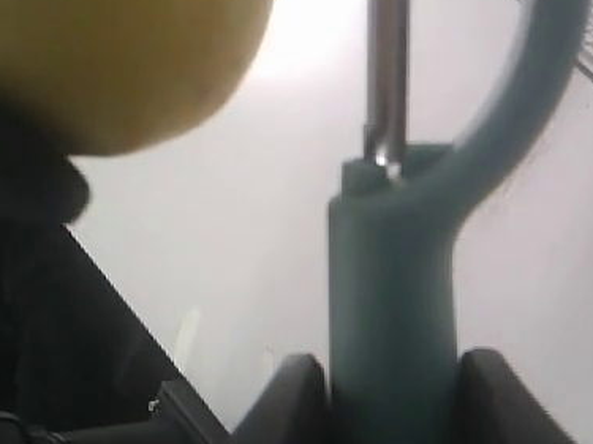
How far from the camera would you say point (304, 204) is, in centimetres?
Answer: Point (304, 204) sits about 47.2cm away.
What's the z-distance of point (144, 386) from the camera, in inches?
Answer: Its depth is about 23.5in.
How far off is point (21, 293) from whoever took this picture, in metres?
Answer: Estimated at 0.782m.
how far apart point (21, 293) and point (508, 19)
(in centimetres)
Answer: 57.6cm
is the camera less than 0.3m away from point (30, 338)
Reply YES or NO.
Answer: NO
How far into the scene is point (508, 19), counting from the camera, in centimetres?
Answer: Point (508, 19) sits about 36.6cm away.
